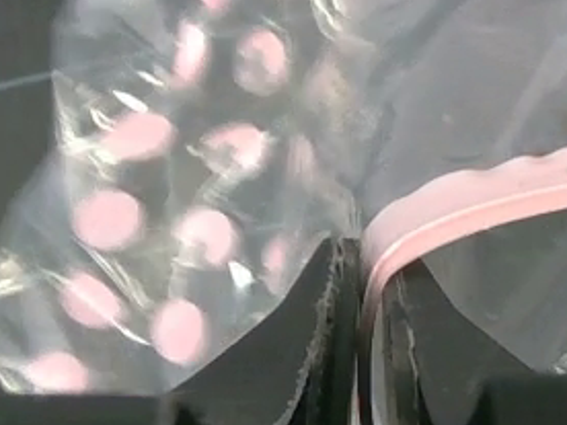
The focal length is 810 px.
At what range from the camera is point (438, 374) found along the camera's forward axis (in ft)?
0.29

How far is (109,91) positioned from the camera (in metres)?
0.43

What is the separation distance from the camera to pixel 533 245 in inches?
13.62

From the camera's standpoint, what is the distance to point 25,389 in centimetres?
39.4

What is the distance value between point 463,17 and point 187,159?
0.509 ft

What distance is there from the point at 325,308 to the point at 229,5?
13.31 inches

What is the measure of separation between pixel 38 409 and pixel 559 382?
2.3cm

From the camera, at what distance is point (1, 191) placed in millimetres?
431

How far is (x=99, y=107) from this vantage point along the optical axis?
427 mm

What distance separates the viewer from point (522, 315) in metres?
0.34

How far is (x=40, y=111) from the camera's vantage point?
1.435ft

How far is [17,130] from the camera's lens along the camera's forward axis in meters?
0.44

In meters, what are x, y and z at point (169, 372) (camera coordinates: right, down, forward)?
(-0.049, 0.071, 0.371)

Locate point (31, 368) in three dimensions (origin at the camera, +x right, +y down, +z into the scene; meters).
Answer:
(-0.115, 0.072, 0.394)

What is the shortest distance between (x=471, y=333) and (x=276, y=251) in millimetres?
282

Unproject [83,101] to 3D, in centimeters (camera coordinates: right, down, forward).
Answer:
(-10.2, -5.8, 42.9)

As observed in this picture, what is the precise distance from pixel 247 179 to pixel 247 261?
0.04m
